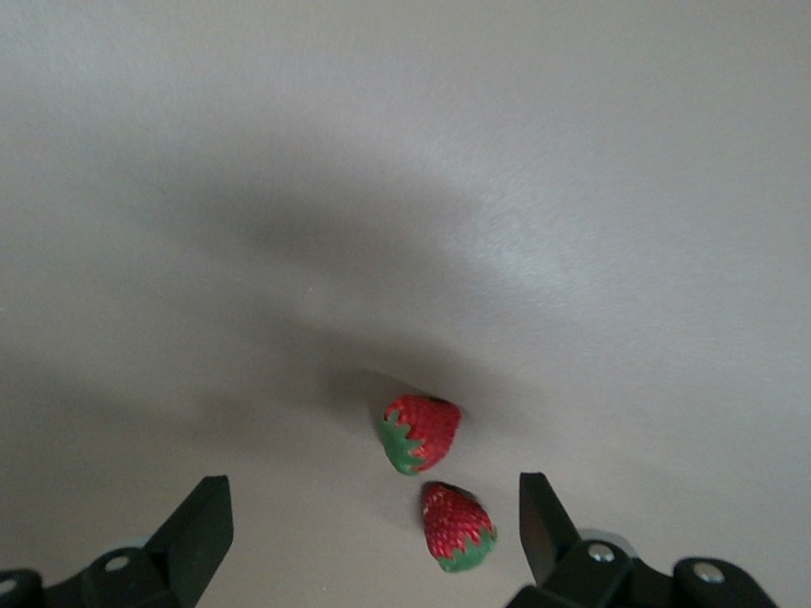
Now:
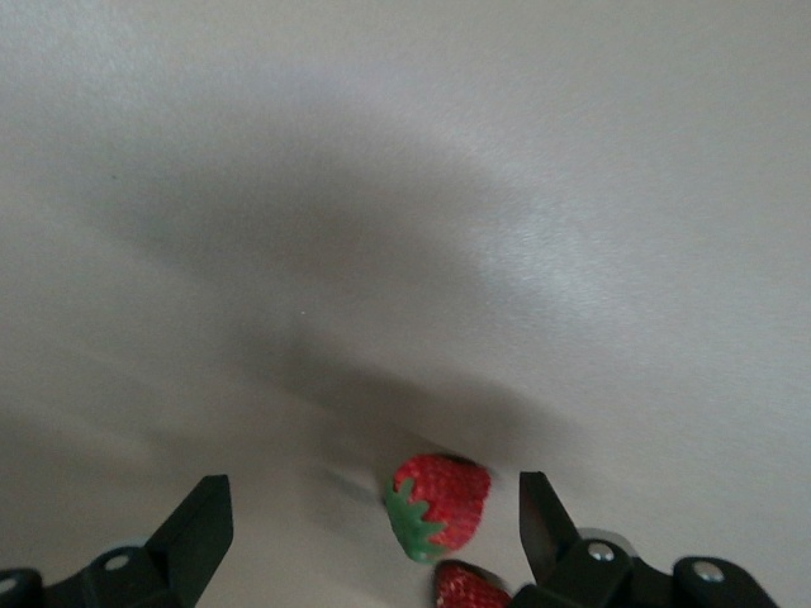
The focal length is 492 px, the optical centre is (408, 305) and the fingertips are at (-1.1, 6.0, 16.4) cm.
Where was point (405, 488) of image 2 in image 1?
[393, 417]
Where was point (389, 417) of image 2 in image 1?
[381, 367]
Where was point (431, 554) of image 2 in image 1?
[414, 465]
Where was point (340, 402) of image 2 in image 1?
[342, 357]
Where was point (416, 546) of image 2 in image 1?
[402, 459]
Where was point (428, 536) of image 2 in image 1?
[411, 450]
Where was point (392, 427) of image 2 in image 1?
[383, 375]
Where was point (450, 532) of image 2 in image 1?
[428, 447]
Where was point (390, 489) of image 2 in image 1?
[382, 418]
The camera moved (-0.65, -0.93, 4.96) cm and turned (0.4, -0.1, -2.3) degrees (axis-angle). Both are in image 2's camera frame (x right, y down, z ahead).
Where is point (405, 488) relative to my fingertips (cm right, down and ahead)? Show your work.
Match in image 1: (393, 417)
Lens distortion: small
Corrected for the turn = (393, 417) rotated by (-0.4, 0.1, 2.3) degrees = (389, 420)
Parallax in y = 420 − 488 = -68 px
Pixels from centre = 420 − 305 = 115 px
Depth = (focal length × move down − pixels from centre × move ahead) / parallax = (492 × (-0.93) − 115 × 4.96) / (-68) = (-457.56 − 570.4) / (-68) = -1027.96 / (-68) = 15.1 cm
Right of the camera = (x − centre x) × depth / focal length = (405 − 408) × 15.1 / 492 = -0.1 cm
Down from the camera = (y − centre y) × depth / focal length = (488 − 305) × 15.1 / 492 = 5.6 cm
From the fingertips = (right, down, depth) − fingertips = (-0.1, 5.6, 15.1) − (-1.1, 6.0, 16.4) = (1.0, -0.4, -1.3) cm
Between the fingers? yes
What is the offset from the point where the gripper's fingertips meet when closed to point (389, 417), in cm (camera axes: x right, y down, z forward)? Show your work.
Match in image 1: (381, 367)
Lens distortion: small
Corrected for the turn = (381, 367) rotated by (-0.4, 0.1, 2.3) degrees = (379, 369)
Parallax in y = 369 − 417 = -48 px
Pixels from centre = 369 − 305 = 64 px
Depth = (focal length × move down − pixels from centre × move ahead) / parallax = (492 × (-0.93) − 64 × 4.96) / (-48) = (-457.56 − 317.44) / (-48) = -775 / (-48) = 16.1 cm
Right of the camera = (x − centre x) × depth / focal length = (389 − 408) × 16.1 / 492 = -0.6 cm
Down from the camera = (y − centre y) × depth / focal length = (417 − 305) × 16.1 / 492 = 3.7 cm
From the fingertips = (right, down, depth) − fingertips = (-0.6, 3.7, 16.1) − (-1.1, 6.0, 16.4) = (0.5, -2.3, -0.3) cm
Between the fingers? no
